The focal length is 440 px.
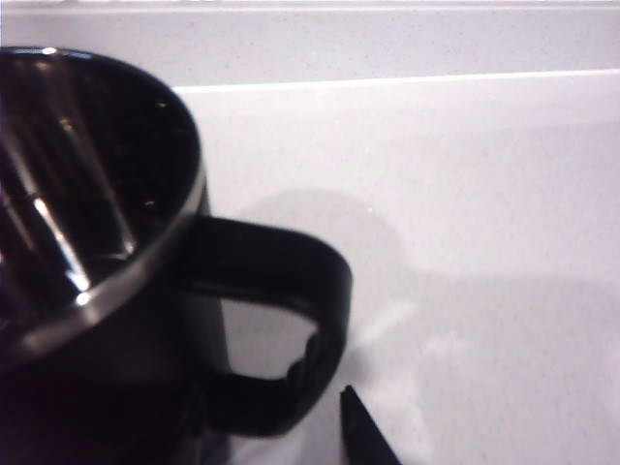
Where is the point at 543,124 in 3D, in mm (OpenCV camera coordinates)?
(159, -74, 308)

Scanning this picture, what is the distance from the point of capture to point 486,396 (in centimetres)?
17.1

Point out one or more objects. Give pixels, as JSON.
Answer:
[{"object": "handle", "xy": [301, 321]}, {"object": "mug", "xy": [88, 194]}]

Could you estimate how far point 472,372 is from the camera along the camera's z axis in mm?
177

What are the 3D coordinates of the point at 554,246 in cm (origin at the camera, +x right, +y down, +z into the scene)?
(12.3, 0.8, 22.9)

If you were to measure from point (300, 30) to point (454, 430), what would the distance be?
24.7 centimetres

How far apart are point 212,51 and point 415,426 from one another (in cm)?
24.7

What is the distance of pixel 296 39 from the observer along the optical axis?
0.292 metres

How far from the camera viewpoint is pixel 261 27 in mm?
282

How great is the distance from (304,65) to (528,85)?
17.6 cm

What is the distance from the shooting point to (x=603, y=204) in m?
0.255

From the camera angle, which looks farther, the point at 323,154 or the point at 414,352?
the point at 323,154

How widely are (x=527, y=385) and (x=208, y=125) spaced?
0.729ft

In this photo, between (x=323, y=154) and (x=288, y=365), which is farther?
(x=323, y=154)

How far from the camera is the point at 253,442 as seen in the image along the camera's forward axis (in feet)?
0.499

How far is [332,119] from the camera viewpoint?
29.3 centimetres

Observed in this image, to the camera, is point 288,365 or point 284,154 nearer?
point 288,365

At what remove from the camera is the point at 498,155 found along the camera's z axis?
0.279 meters
